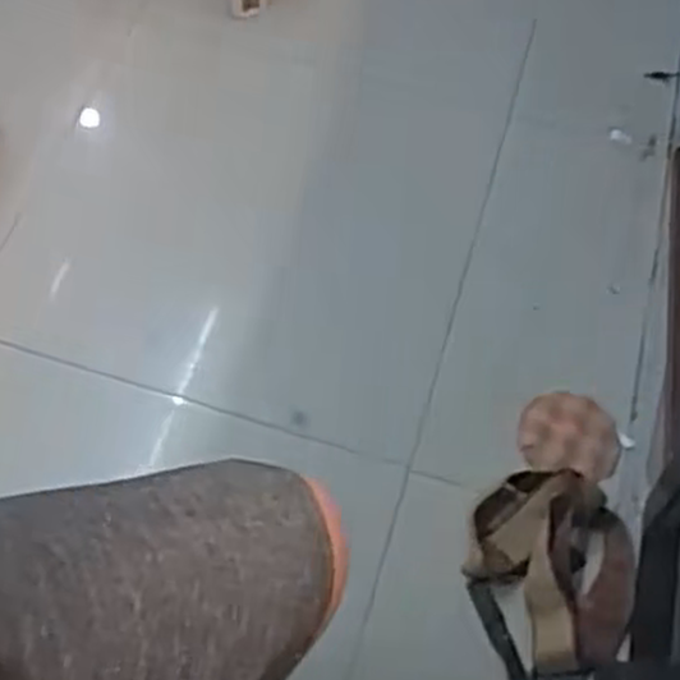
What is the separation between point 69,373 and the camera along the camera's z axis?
1293 millimetres

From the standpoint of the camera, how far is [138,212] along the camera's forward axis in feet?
6.266

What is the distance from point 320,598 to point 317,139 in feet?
4.053

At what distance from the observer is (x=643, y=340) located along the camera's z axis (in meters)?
1.440

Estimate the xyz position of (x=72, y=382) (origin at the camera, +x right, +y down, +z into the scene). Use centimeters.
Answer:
(-34.7, 5.5, 129.7)

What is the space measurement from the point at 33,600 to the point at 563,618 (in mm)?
737

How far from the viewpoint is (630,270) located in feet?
4.787

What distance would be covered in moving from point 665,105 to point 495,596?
86.9 cm

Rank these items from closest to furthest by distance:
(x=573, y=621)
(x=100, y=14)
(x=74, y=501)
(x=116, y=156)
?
(x=74, y=501), (x=573, y=621), (x=100, y=14), (x=116, y=156)

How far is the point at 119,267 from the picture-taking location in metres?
2.042

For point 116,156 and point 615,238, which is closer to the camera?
point 615,238

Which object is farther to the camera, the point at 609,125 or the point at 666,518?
the point at 609,125

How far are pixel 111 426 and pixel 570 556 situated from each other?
1.940ft

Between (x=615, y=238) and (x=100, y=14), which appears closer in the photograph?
(x=615, y=238)

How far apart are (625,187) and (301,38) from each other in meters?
0.556

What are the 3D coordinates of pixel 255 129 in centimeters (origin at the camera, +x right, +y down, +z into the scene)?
(-14.8, -36.4, 174.2)

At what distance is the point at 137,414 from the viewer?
1303 millimetres

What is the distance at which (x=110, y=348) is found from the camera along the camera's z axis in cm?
199.6

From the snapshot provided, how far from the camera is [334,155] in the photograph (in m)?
1.752

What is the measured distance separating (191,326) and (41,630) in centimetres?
145.5

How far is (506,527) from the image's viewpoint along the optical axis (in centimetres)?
117.5

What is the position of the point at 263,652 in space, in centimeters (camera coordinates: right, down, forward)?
(-4.4, 17.7, 57.7)

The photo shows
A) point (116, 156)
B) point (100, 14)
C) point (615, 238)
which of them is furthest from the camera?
point (116, 156)
